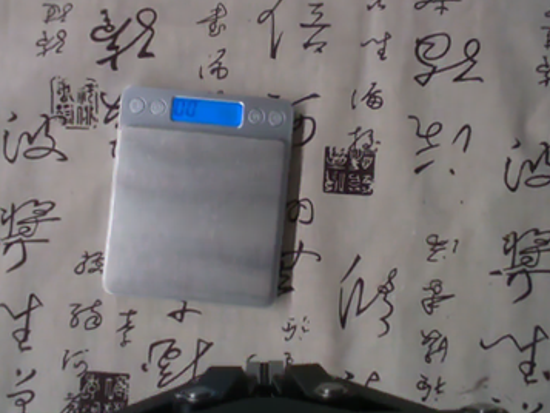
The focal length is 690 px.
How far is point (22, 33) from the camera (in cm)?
42.3
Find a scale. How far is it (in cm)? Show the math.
Location: (202, 151)
Edges: (189, 299), (207, 95)
Size in pixels = √((207 - 189)² + (299 - 95)²) = 205 px
Real size ≈ 12.1 cm
Distance from the camera = focal length × real size / size in pixels = 690 × 12.1 / 205 = 40.7 cm
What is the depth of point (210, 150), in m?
0.409
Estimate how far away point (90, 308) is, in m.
0.417
